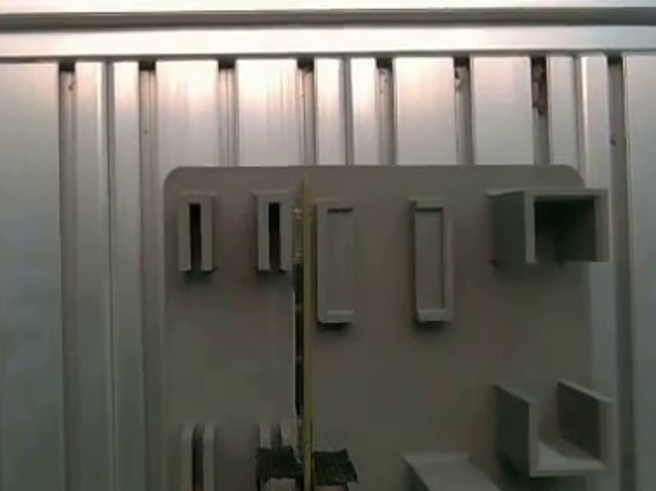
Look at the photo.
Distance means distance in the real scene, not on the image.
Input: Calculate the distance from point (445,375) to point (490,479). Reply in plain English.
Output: The direct distance between point (445,375) and point (490,479) works out to 5.6 cm.
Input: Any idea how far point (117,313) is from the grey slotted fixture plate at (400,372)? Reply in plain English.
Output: The 3D distance between point (117,313) and the grey slotted fixture plate at (400,372) comes to 14.2 cm.
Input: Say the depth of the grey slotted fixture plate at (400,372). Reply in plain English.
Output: Measured from the camera, the grey slotted fixture plate at (400,372) is 34.5 cm away.
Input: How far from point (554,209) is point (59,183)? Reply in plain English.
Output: Going straight from point (59,183) to point (554,209) covers 24.4 cm.
